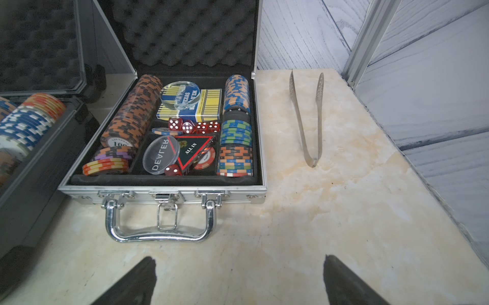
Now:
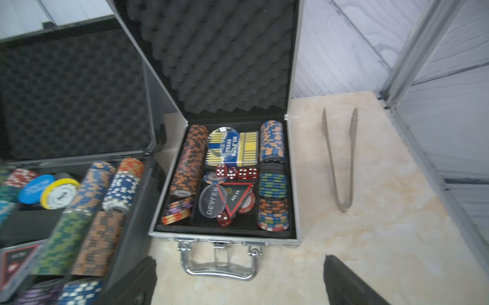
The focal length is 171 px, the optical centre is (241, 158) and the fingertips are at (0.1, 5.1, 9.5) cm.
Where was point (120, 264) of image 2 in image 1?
out of view
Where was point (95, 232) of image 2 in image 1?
out of view
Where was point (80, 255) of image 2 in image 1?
out of view
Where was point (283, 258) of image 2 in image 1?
[246, 216]
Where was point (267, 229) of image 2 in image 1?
[227, 175]
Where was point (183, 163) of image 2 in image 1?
[124, 109]
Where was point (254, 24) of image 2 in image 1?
out of view
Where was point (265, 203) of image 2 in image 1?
[225, 150]
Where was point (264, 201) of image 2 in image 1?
[225, 148]
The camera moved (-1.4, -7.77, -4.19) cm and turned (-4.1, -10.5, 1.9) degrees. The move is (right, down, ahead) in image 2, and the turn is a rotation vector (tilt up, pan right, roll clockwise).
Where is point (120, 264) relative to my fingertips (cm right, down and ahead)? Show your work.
In image 1: out of view, so can't triangulate
Depth: about 20.2 cm
Right of the camera: about -14.4 cm
Down from the camera: about 11.7 cm
From the fingertips = (right, down, depth) - fingertips = (-14.4, 11.7, 20.2) - (0.1, 5.1, 9.5) = (-14.5, 6.6, 10.7) cm
If I closed now, would that point be between the fingertips? no
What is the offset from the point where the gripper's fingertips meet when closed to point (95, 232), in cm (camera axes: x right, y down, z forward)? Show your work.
In image 1: out of view, so can't triangulate
Depth: about 20.9 cm
Right of the camera: about -18.0 cm
Down from the camera: about 8.4 cm
From the fingertips = (right, down, depth) - fingertips = (-18.0, 8.4, 20.9) - (0.1, 5.1, 9.5) = (-18.1, 3.3, 11.4) cm
If I closed now, would that point be between the fingertips? no
